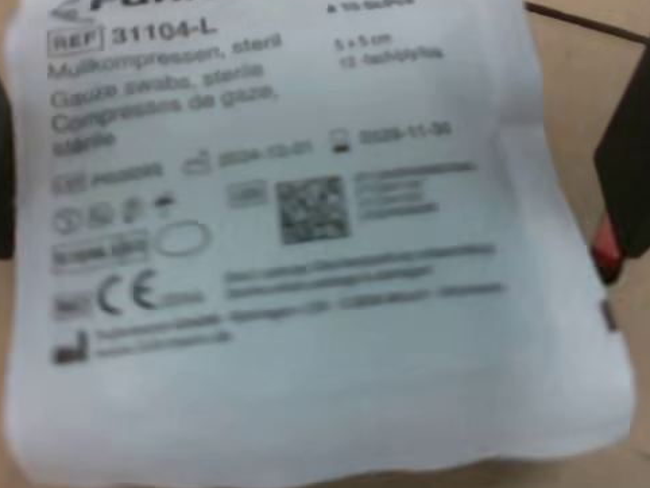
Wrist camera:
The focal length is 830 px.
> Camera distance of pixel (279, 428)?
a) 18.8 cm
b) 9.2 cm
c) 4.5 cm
b) 9.2 cm
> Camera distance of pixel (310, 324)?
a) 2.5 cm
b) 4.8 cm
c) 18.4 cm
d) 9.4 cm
d) 9.4 cm
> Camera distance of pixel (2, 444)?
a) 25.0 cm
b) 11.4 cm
b) 11.4 cm
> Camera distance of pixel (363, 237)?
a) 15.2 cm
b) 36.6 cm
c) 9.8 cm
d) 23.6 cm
c) 9.8 cm
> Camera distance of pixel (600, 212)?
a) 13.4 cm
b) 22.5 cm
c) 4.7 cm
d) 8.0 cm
a) 13.4 cm
